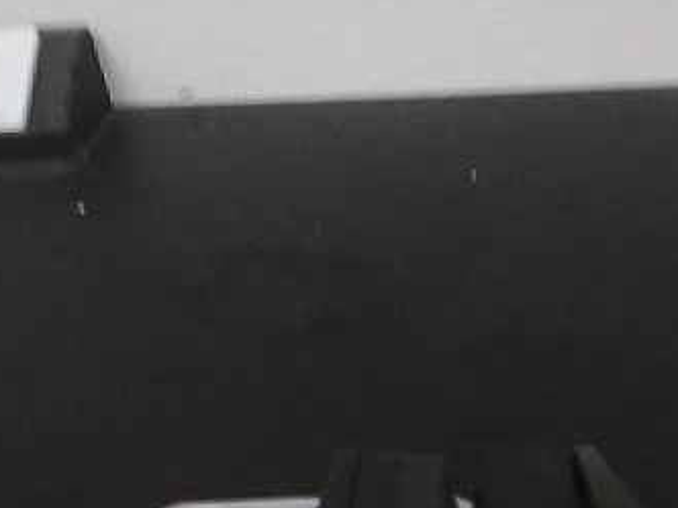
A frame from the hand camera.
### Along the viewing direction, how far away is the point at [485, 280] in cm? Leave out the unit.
58.3

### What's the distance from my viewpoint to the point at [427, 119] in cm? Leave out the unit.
75.8

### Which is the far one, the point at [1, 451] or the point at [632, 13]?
point at [632, 13]

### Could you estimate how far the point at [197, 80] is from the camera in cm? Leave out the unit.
80.9

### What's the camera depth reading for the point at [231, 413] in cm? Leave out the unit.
51.6

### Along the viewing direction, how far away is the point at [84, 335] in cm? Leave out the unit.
58.5

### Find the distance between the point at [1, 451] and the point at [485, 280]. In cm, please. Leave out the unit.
26.8

